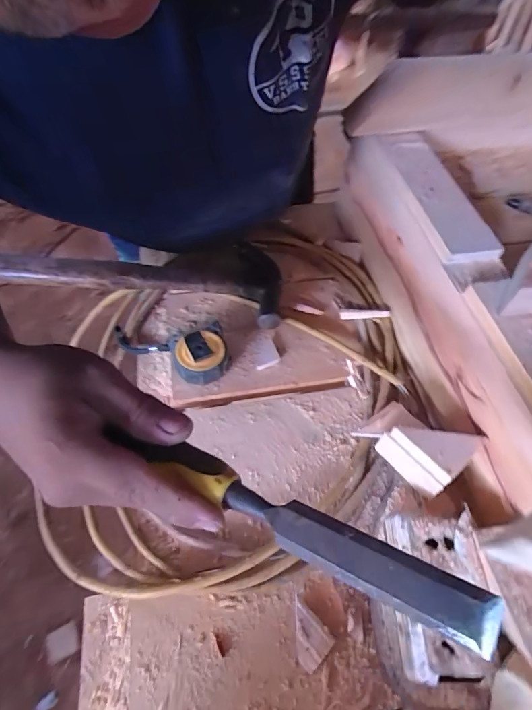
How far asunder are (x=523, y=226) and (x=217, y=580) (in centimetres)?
48.1

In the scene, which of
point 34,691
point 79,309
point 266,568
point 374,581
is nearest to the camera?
point 374,581

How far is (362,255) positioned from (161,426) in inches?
15.42

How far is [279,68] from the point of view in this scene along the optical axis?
0.782 feet

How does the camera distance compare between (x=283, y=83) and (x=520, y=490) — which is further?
(x=520, y=490)

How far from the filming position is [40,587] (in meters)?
1.059

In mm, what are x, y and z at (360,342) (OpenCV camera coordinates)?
(113, -15, 468)

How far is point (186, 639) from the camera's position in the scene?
0.308 meters

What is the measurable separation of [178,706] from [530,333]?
388mm

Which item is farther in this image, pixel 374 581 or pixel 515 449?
pixel 515 449

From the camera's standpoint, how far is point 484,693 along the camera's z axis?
273 millimetres

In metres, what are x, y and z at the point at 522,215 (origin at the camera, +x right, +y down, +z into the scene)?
(0.293, -0.160, 0.447)

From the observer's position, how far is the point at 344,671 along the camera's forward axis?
0.992 feet

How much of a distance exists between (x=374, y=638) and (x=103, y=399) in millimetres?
283

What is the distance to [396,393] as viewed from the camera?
1.370 ft

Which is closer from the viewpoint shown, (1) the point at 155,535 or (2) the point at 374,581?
(2) the point at 374,581

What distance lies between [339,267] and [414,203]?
138 mm

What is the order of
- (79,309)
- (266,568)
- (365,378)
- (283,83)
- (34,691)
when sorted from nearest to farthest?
(283,83)
(266,568)
(365,378)
(34,691)
(79,309)

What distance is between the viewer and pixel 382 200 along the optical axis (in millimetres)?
458

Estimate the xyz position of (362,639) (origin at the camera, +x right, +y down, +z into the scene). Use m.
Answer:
(0.077, 0.227, 0.312)

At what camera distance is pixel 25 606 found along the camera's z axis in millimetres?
1017

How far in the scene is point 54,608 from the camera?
102.0 cm

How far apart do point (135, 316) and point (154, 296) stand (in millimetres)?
37
